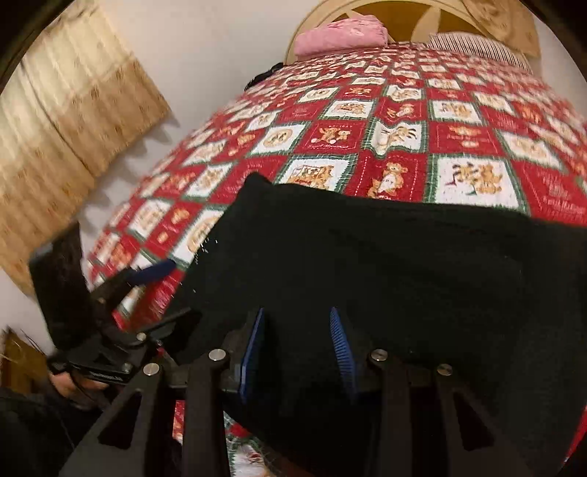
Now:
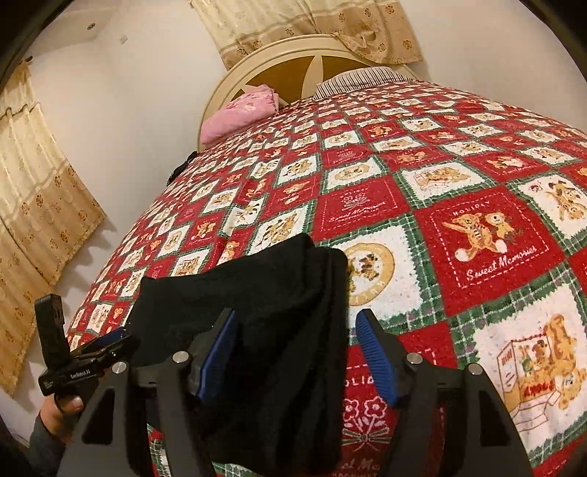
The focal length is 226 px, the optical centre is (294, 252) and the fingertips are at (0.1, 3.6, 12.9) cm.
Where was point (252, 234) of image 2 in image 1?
[429, 165]
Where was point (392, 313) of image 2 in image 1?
out of view
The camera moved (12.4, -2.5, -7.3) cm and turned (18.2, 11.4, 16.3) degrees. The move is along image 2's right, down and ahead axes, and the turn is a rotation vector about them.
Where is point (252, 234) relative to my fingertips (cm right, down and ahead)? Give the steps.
Same point in image 1: (429, 165)
Lens distortion: too large to triangulate
Estimated depth ≈ 29.0 cm
Right of the camera = (x − centre x) × depth / focal length = (252 − 294) × 29.0 / 226 = -5.4 cm
Down from the camera = (y − centre y) × depth / focal length = (234 − 252) × 29.0 / 226 = -2.3 cm
Offset = (right, down, depth) − fingertips = (-5.4, -2.3, 29.0) − (0.1, 3.6, 12.9) = (-5.5, -5.9, 16.1) cm
Between the fingers? no
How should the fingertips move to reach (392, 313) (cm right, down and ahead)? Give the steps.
Same point in image 1: out of view, so can't triangulate
Estimated depth ≈ 11.1 cm
Right of the camera ≈ 5.3 cm
Down from the camera ≈ 3.3 cm
Offset = (right, down, depth) − fingertips = (5.3, 3.3, 11.1) − (0.1, 3.6, 12.9) = (5.2, -0.3, -1.8) cm
Between the fingers? no
